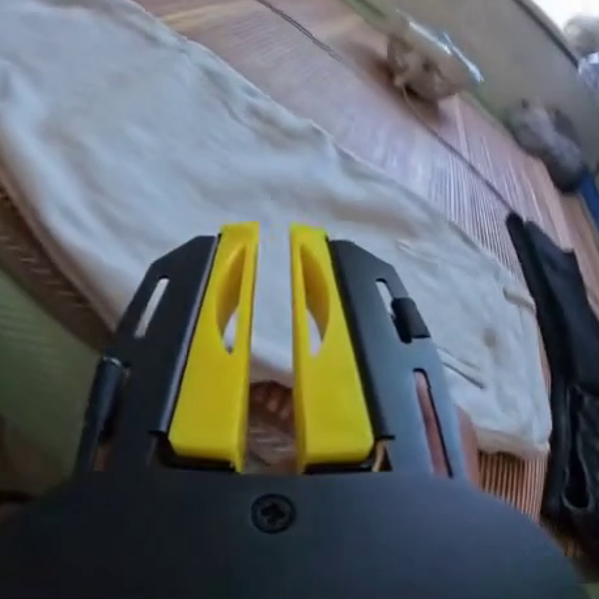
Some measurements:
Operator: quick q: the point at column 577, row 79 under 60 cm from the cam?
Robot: No
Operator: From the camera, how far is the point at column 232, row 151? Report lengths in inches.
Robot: 16.4 in
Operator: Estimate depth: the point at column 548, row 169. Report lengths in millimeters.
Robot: 1588 mm
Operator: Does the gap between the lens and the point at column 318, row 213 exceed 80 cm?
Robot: No
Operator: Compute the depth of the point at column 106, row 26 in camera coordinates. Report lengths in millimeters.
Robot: 367 mm
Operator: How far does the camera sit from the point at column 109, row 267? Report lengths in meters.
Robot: 0.273 m
